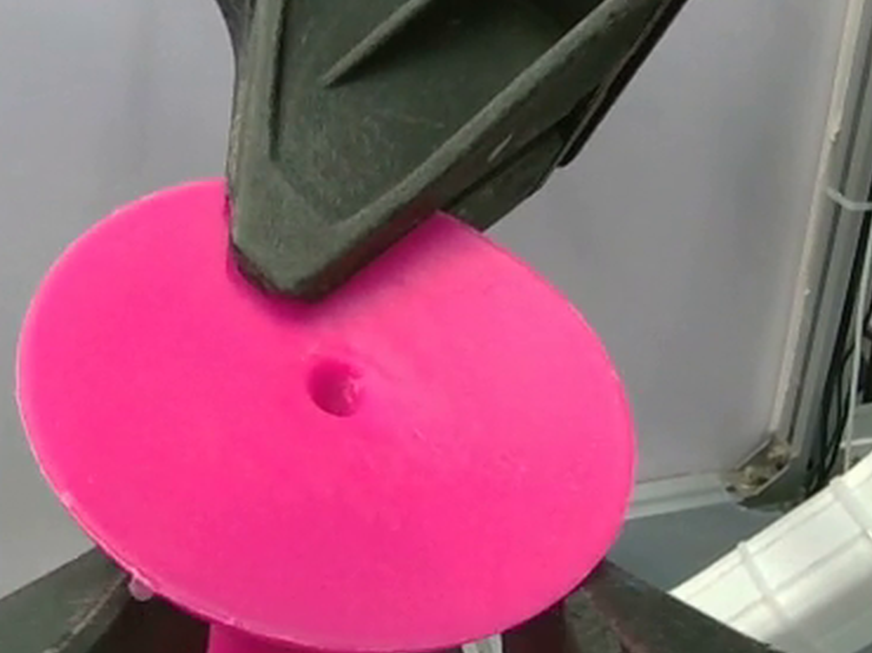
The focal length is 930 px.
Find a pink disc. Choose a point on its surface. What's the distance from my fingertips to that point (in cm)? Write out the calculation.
Where the fingertips would meet: at (351, 513), depth: about 14.9 cm
Pink disc: at (387, 465), depth: about 10.6 cm
Ahead = object depth - fingertip depth = 10.6 - 14.9 = -4.3 cm
Right of the fingertips: about 0.5 cm
Down from the fingertips: about -1.1 cm
Straight-line distance = sqrt(ahead^2 + right^2 + down^2) = sqrt((-4.3)^2 + 0.5^2 + (-1.1)^2) = 4.5 cm
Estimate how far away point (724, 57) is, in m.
0.549
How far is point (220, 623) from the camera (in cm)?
9.1
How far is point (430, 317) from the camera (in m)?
0.124
